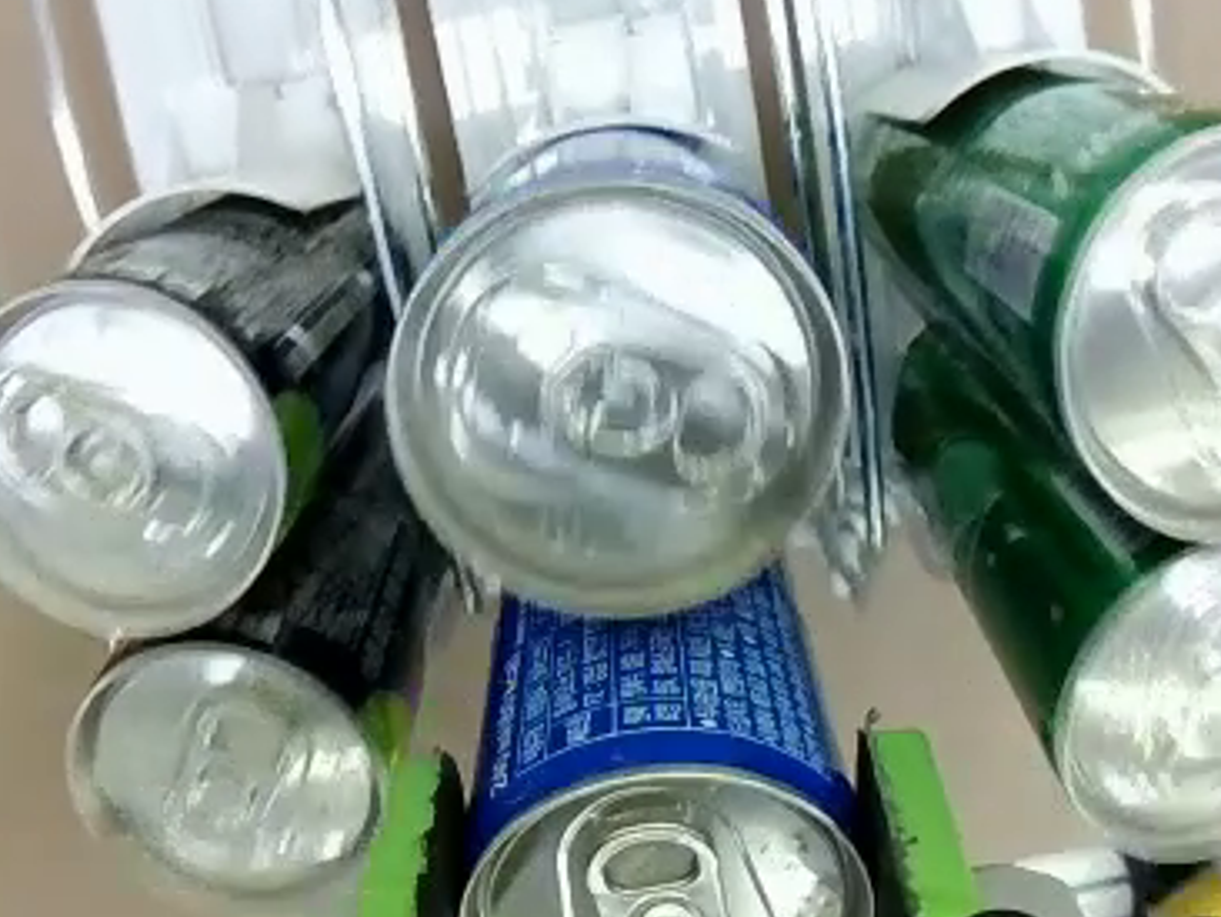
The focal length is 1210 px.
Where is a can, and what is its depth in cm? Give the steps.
Pixel: (672, 901)
Opposite edges: (476, 840), (851, 798)
Apparent span = sqrt((851 - 476)**2 + (840 - 798)**2) = 377 px
Physical span ~ 4.5 cm
Depth = focal length * physical span / apparent span = 1210 * 4.5 / 377 = 14.4 cm
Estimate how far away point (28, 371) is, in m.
0.15
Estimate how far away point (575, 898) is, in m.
0.14
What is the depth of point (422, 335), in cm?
13.5
